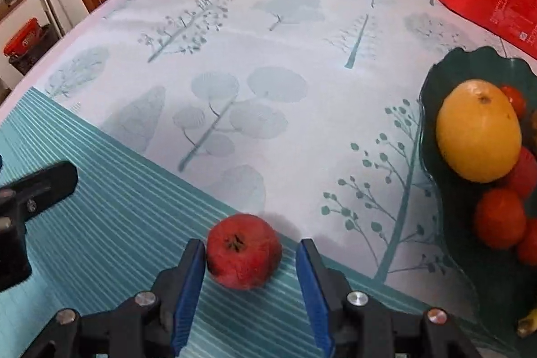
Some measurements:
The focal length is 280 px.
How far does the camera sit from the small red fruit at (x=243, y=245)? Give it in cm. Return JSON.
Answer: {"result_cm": 11.0}
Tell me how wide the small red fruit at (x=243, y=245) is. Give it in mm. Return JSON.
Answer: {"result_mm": 32}
